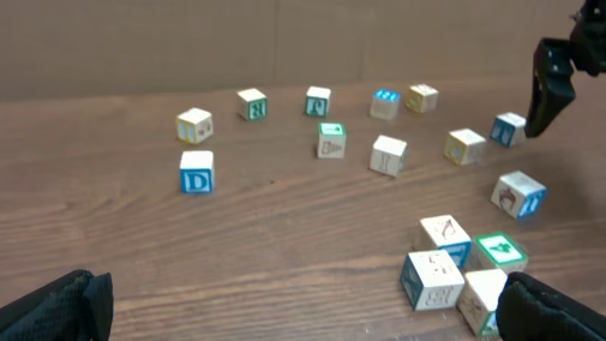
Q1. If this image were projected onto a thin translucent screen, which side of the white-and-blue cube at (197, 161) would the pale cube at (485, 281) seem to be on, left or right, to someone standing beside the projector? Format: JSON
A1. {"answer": "right"}

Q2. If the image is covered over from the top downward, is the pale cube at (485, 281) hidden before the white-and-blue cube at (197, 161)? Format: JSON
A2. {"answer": "no"}

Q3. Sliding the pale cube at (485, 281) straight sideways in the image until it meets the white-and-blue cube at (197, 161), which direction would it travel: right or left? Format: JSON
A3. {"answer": "left"}

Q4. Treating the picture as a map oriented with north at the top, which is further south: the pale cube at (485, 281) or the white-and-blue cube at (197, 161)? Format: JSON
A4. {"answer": "the pale cube"}

